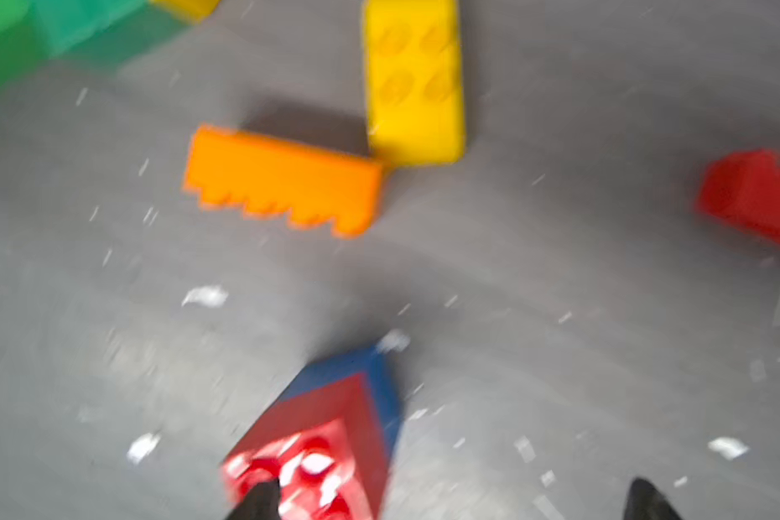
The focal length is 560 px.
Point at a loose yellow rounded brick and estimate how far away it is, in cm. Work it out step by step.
Position in the image: (413, 70)
Edge pixels: (365, 78), (463, 73)
Span in the image = sqrt((463 - 365)^2 + (78 - 73)^2) = 98 px
Real span ≈ 3.4 cm
Depth = focal length * real span / span in the image = 560 * 3.4 / 98 = 19.4 cm
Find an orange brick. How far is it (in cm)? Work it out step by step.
Position in the image: (283, 179)
Edge pixels: (188, 162), (381, 202)
Span in the image = sqrt((381 - 188)^2 + (202 - 162)^2) = 197 px
Real span ≈ 6.5 cm
Depth = focal length * real span / span in the image = 560 * 6.5 / 197 = 18.5 cm
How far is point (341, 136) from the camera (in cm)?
21.8
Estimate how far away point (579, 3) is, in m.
0.217
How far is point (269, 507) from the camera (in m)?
0.084
